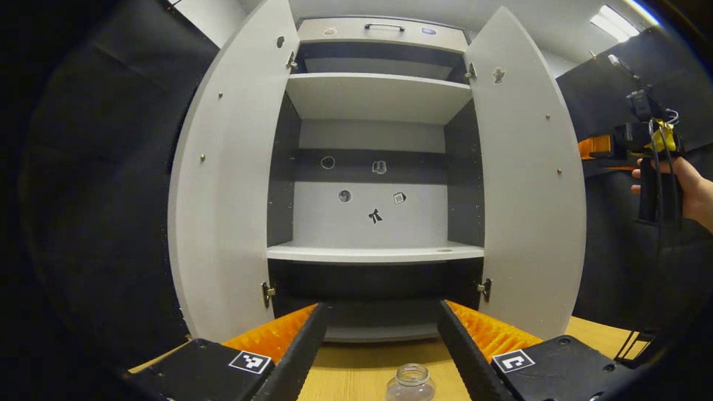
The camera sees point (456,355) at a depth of 91 mm.
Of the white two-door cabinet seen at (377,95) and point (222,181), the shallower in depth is point (222,181).
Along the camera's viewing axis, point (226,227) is 272 mm out.
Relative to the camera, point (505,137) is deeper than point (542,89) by 127 mm.
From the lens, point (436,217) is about 710 mm away.
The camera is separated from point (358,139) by 721 mm.
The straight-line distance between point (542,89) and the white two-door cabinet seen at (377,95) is 416 mm.
